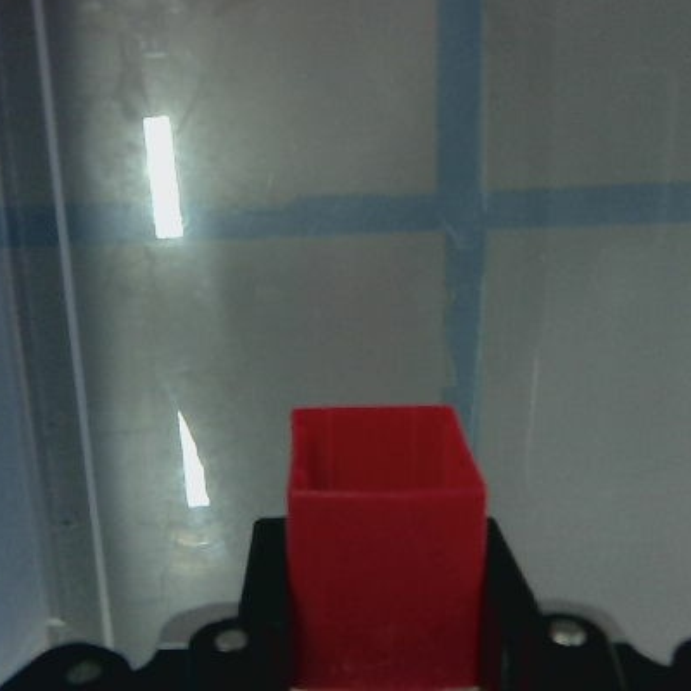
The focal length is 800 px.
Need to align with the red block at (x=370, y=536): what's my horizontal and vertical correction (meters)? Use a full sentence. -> The sideways and vertical offset from the gripper's axis to the red block at (x=370, y=536) is 0.004 m to the left and 0.026 m up.
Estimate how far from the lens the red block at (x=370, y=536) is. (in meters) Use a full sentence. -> The range from the camera to the red block at (x=370, y=536) is 0.114 m.
